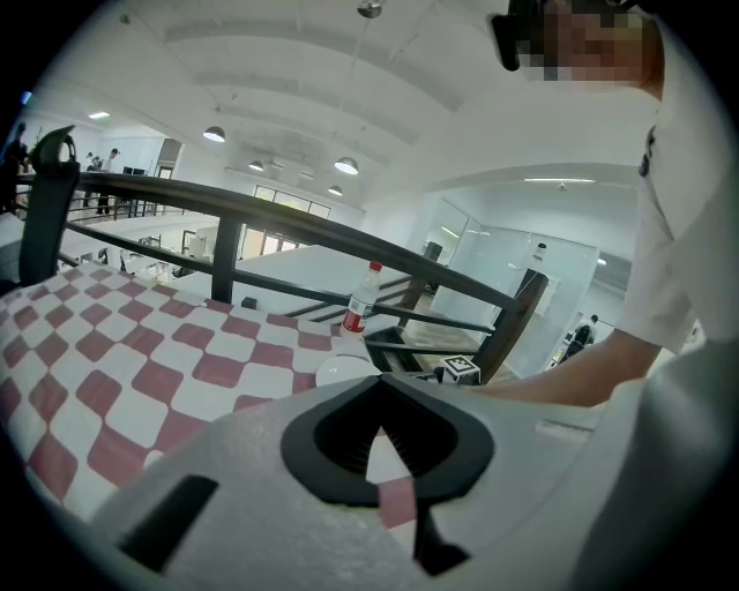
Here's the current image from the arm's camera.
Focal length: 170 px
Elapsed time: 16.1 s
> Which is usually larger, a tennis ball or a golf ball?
A tennis ball is usually larger than a golf ball.
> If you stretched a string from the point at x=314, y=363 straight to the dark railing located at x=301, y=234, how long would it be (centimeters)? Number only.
36
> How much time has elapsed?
16.1 s
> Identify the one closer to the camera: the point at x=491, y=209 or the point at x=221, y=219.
point at x=221, y=219
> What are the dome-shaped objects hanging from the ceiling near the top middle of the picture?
Pendant lamps
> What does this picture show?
A fisheye view from a gripper over a table with a checkered cloth, with a person at the right and a bright white indoor space with railings and hanging lamps behind.
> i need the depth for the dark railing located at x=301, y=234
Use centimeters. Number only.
48
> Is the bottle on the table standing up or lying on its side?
The bottle is standing upright.
